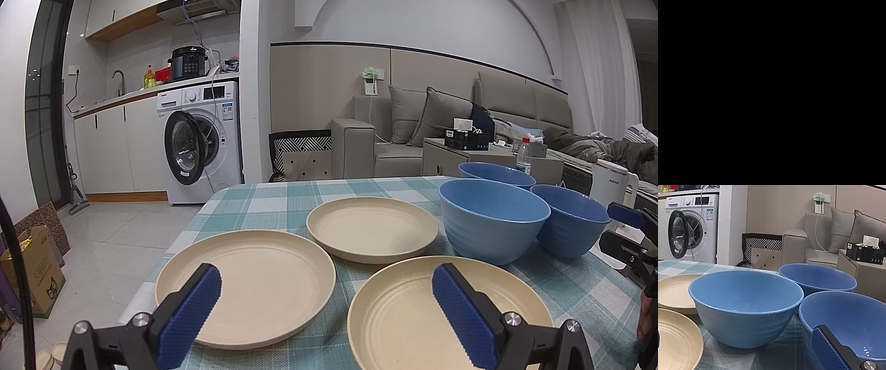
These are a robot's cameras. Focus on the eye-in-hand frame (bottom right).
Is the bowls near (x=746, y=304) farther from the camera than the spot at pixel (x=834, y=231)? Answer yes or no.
No.
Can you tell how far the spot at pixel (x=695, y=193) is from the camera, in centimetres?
Approx. 161.5 centimetres.
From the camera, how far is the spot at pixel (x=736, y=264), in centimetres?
Approx. 202.4 centimetres.
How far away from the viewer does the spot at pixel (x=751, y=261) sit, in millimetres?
Approx. 2272 millimetres.
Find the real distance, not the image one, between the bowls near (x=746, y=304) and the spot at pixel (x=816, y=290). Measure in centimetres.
Approx. 12.6 centimetres.
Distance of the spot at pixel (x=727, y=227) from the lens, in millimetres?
Approx. 1673 millimetres.
